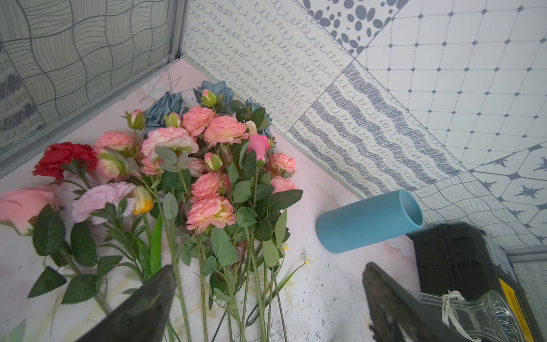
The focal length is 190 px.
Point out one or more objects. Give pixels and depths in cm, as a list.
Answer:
- red carnation [63,156]: 26.2 cm
- salmon blooms [210,175]: 32.8 cm

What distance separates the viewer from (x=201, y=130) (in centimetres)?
33.9

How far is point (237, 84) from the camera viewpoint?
56.2 centimetres

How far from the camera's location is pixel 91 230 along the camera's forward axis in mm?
284

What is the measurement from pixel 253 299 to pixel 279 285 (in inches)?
2.34

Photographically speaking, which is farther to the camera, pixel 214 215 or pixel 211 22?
pixel 211 22

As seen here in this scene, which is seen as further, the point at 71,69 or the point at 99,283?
the point at 71,69

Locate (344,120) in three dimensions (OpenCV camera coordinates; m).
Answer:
(0.205, -0.118, 0.521)

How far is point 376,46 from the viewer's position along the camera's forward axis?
1.290ft

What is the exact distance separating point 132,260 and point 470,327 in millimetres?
642

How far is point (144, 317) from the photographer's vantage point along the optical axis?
7.4cm

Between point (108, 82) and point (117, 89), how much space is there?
19mm

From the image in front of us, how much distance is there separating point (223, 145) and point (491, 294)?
0.599 metres

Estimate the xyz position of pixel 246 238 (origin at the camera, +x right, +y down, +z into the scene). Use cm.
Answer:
(-4.0, 11.6, 33.1)

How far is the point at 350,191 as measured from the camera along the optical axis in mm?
666

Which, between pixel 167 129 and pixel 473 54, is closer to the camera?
pixel 167 129

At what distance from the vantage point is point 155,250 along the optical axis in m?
0.301

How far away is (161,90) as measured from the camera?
1.458 ft
